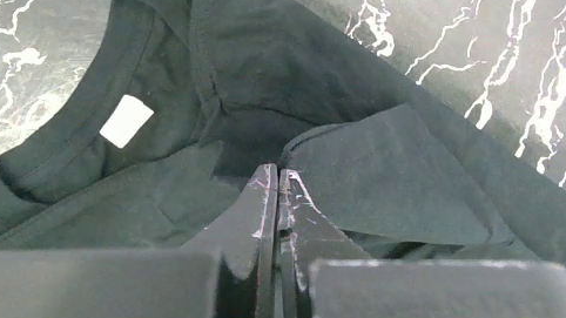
<question>Turn this picture through a full turn: is the white label at x=132, y=113 then on the left or right of it?</question>
<answer>Left.</answer>
<question>After the wrist spins the camera 180 degrees about its viewing axis, where does the white label at x=132, y=113 appear, left or right?</question>
<answer>Right.</answer>
